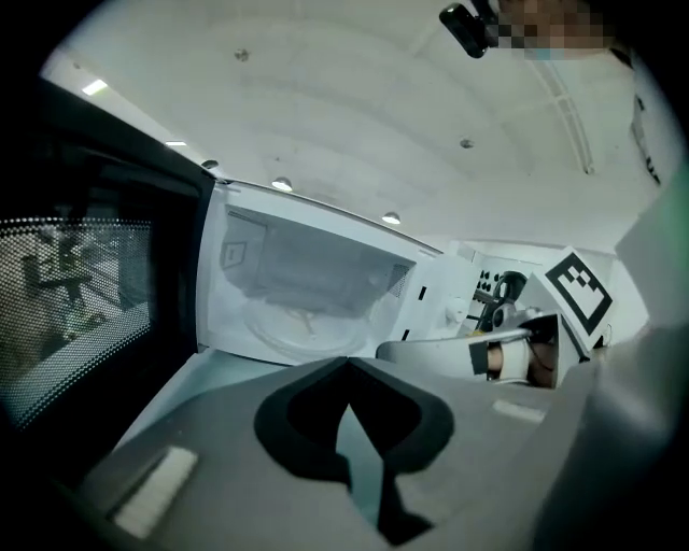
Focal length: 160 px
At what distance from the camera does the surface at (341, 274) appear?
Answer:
Roughly 47.7 centimetres
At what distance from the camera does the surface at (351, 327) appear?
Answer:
Roughly 33.3 centimetres
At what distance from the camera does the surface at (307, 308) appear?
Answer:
Roughly 37.1 centimetres
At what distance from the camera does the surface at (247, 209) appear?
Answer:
Roughly 16.7 centimetres
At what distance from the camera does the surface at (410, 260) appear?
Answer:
Roughly 23.8 centimetres
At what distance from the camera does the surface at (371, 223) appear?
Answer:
Roughly 20.4 centimetres
